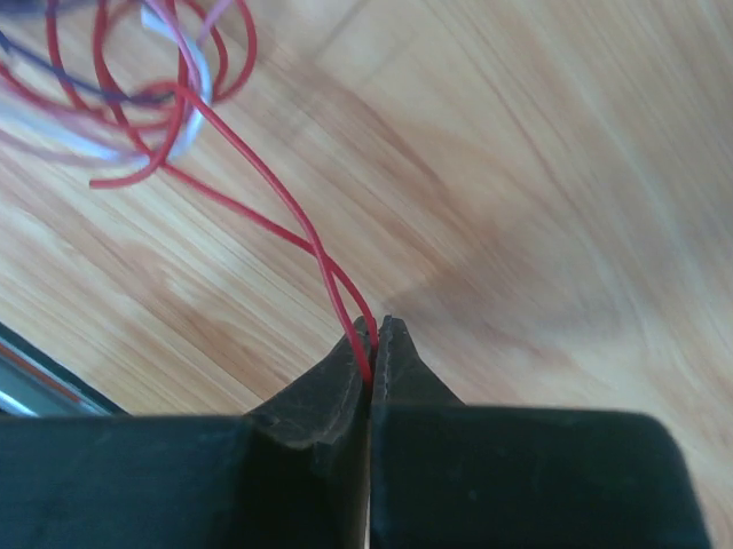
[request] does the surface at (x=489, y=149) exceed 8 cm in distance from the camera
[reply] yes
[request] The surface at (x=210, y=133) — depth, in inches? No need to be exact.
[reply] 5 in
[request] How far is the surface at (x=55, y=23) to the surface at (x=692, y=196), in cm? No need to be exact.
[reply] 17 cm
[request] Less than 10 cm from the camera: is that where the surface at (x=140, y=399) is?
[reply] no
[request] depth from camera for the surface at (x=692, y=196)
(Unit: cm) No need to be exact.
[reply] 12 cm
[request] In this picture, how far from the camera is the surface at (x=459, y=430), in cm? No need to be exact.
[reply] 3 cm
